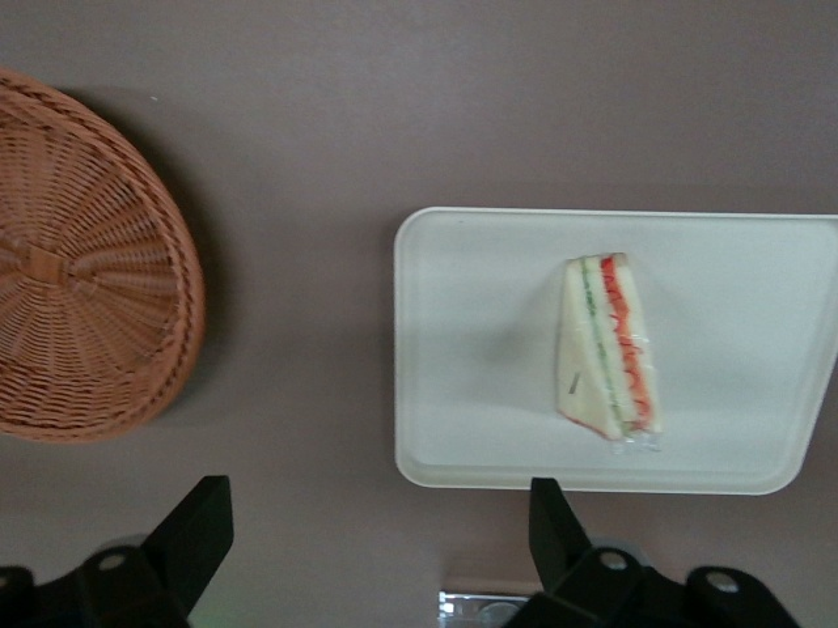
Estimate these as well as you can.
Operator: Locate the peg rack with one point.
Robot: I can't find the peg rack in this picture.
Operator: Locate the basket and estimate the distance from the camera (centimeters).
Robot: (79, 275), 41.9 centimeters
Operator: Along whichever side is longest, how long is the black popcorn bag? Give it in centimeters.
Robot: I can't tell, because I don't see any black popcorn bag.
Operator: Give a pixel on the sandwich, and its distance along the optical axis in centimeters.
Robot: (609, 347), 37.7 centimeters
